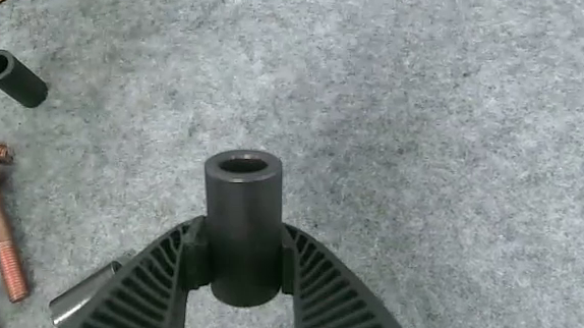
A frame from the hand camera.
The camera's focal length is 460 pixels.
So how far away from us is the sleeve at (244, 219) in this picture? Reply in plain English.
The depth is 11.1 cm.
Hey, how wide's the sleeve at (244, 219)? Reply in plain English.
It measures about 1.9 cm.
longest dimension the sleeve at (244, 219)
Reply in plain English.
Around 4.1 cm long.
